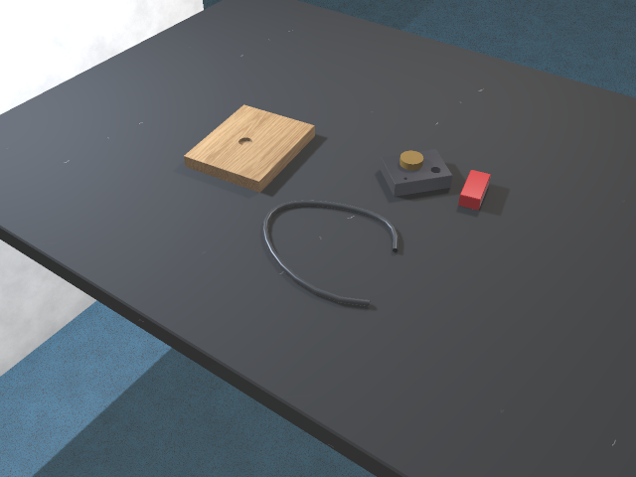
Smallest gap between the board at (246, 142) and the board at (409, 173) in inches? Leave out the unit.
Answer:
4.4
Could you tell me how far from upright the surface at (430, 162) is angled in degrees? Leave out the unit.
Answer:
88
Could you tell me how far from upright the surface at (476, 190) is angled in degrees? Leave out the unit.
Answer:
90
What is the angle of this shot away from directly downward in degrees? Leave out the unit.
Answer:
47
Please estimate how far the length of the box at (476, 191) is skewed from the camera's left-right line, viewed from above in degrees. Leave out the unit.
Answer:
67
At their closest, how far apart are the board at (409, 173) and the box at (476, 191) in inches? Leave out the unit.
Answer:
0.7
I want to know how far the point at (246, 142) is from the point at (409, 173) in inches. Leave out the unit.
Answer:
8.9
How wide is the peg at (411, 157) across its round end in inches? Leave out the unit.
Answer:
1.2
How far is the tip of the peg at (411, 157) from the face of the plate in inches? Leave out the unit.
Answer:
0.4
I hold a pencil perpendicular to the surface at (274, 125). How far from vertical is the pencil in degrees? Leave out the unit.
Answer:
0
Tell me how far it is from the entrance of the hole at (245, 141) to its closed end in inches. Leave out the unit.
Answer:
0.2
